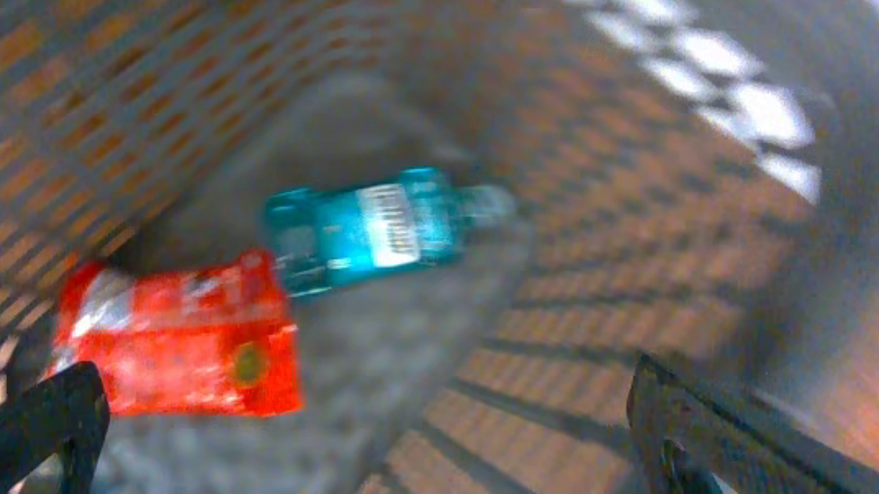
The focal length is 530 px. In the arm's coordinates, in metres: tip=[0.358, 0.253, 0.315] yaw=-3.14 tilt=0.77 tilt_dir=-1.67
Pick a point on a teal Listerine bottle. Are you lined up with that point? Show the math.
Teal Listerine bottle: pixel (368, 232)
Spot straight below the gripper: (327, 374)
Offset right in the picture ≈ 0.024 m
Offset up in the picture ≈ 0.095 m
Picture right, in the arm's axes = (cos(yaw), sin(yaw)) = (cos(-3.14), sin(-3.14)) = (-1.000, -0.002)
Picture up, in the arm's axes = (-sin(yaw), cos(yaw)) = (0.002, -1.000)
Move = offset right * picture right + offset up * picture up = 0.024 * (-1.000, -0.002) + 0.095 * (0.002, -1.000) = (-0.024, -0.095) m
New position = tip + move = (0.358, 0.253) + (-0.024, -0.095) = (0.334, 0.158) m
Distance to move = sqrt((-0.024)^2 + (-0.095)^2) = 0.098 m
Lined up (within 0.02 m)? 0.098 >= 0.02, so no
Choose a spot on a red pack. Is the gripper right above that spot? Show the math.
Red pack: pixel (182, 335)
Spot straight below the gripper: (327, 374)
Offset right in the picture ≈ -0.095 m
Offset up in the picture ≈ 0.023 m
Picture right, in the arm's axes = (cos(yaw), sin(yaw)) = (cos(-3.14), sin(-3.14)) = (-1.000, -0.002)
Picture up, in the arm's axes = (-sin(yaw), cos(yaw)) = (0.002, -1.000)
Move = offset right * picture right + offset up * picture up = -0.095 * (-1.000, -0.002) + 0.023 * (0.002, -1.000) = (0.095, -0.023) m
New position = tip + move = (0.358, 0.253) + (0.095, -0.023) = (0.453, 0.230) m
Distance to move = sqrt(0.095^2 + (-0.023)^2) = 0.098 m
Lined up (within 0.02 m)? 0.098 >= 0.02, so no
